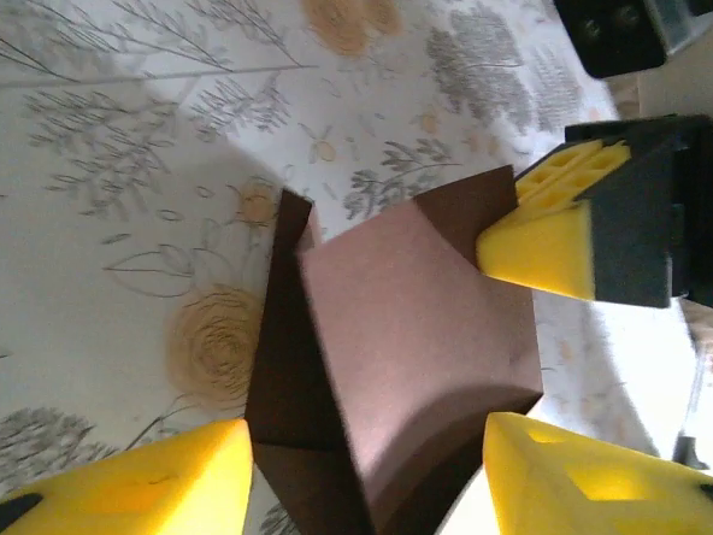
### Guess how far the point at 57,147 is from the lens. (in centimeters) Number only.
13.2

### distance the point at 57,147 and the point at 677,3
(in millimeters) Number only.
195

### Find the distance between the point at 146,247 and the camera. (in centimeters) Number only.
14.4

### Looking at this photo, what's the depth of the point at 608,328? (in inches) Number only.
16.2

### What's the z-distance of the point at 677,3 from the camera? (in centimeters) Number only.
14.9

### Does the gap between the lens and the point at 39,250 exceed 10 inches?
no

